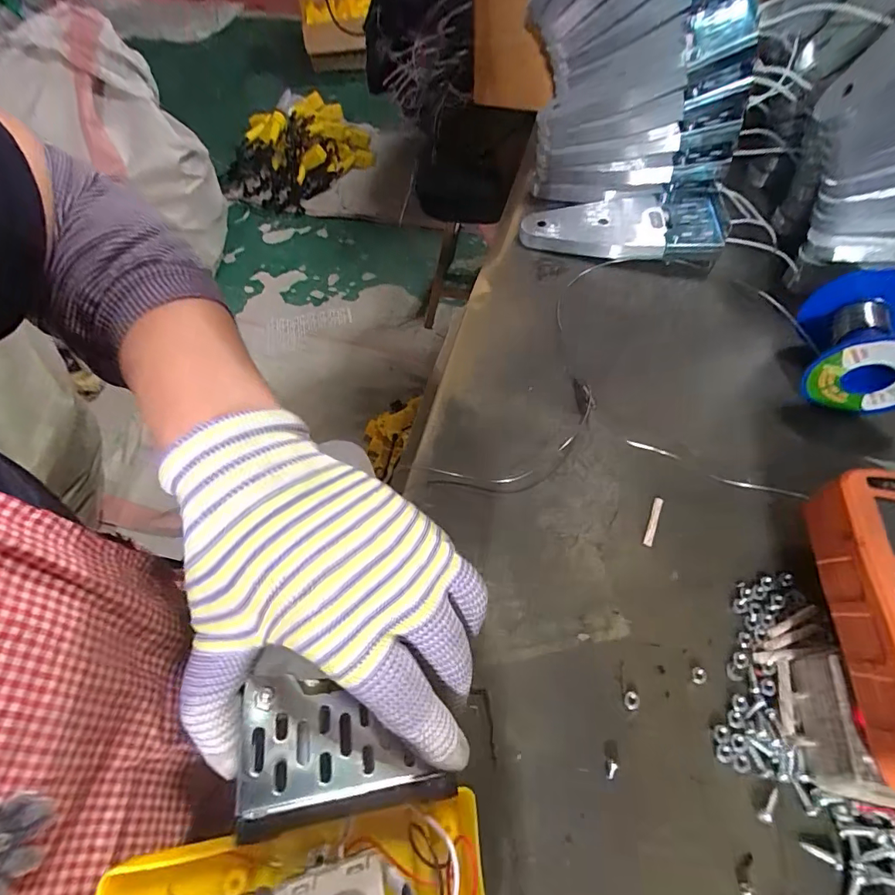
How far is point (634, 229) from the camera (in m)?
0.392
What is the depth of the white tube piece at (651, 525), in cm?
26.6
